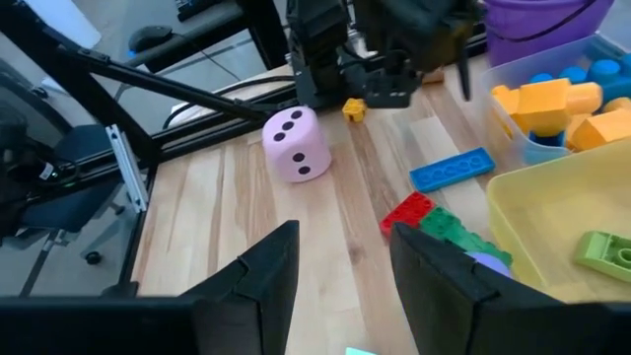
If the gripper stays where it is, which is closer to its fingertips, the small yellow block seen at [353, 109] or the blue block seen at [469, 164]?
The blue block.
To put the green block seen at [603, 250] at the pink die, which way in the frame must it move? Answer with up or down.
Up.
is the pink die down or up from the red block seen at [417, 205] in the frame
Up.
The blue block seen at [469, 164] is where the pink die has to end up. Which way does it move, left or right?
Right.
